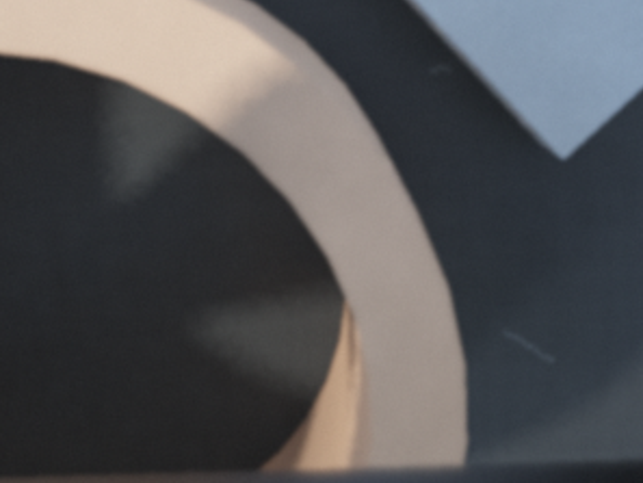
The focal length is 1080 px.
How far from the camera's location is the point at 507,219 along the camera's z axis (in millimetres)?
154

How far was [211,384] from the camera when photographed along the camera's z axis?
15.9 centimetres

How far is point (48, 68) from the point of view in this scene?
0.147 m

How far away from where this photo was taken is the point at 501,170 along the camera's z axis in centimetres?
15.2

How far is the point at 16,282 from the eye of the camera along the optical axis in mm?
154

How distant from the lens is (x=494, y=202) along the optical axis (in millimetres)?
153

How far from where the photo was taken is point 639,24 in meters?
0.135

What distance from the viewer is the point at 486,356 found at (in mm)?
159
